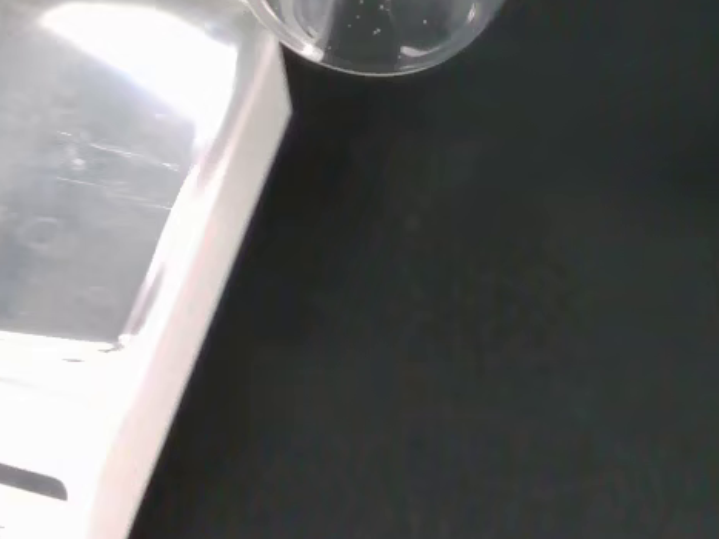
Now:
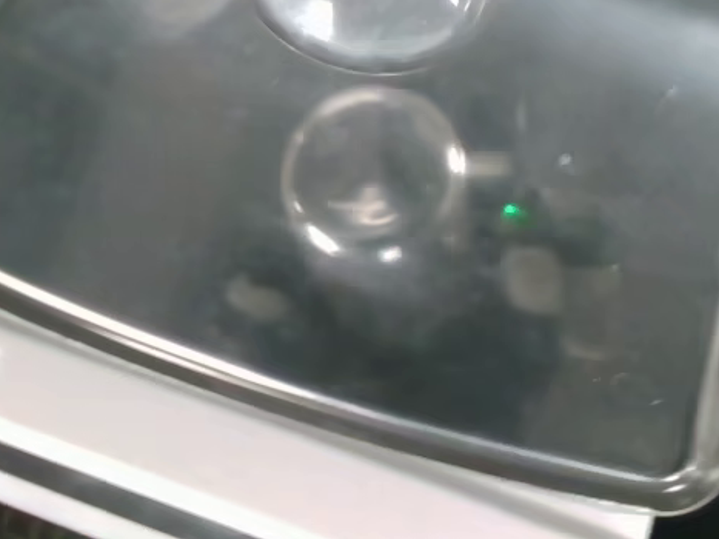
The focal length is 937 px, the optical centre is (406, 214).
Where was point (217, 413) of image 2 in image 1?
out of view
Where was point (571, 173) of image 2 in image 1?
[84, 168]
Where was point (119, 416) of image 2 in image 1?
out of view
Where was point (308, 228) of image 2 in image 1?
out of view
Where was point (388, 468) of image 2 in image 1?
out of view
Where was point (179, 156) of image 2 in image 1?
out of view
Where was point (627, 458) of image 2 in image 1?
[89, 334]
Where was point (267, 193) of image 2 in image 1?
out of view
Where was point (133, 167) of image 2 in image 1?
out of view
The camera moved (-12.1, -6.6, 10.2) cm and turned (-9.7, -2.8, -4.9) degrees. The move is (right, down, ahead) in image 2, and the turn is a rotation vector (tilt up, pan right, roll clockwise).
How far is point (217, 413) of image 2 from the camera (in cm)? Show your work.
Same point in image 1: out of view, so can't triangulate
Depth ~ 19.7 cm
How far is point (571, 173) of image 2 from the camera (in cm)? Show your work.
Same point in image 1: (84, 168)
Lens distortion: small
Without the rotation = (84, 168) rotated by (9.7, 2.8, 4.9) degrees = (139, -18)
Parallax in x = 139 - 571 = -432 px
Pixels from centre = 139 - 406 = -267 px
Depth = (focal length * move right - pixels from centre * move ahead) / parallax = (937 * (-12.1) - (-267) * 10.2) / (-432) = (-11337.7 - (-2723.4)) / (-432) = -8614.3 / (-432) = 19.9 cm
